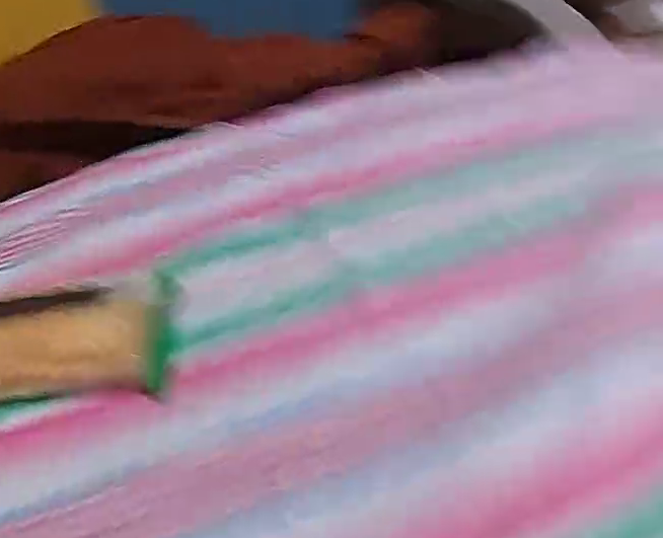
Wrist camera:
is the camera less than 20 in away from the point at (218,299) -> yes
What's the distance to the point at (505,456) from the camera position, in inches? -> 6.9 in
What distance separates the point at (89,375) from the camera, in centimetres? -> 19.8 cm
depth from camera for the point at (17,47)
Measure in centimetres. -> 71.9 cm
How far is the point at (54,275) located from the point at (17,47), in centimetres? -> 61.5 cm
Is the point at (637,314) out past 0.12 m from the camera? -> yes
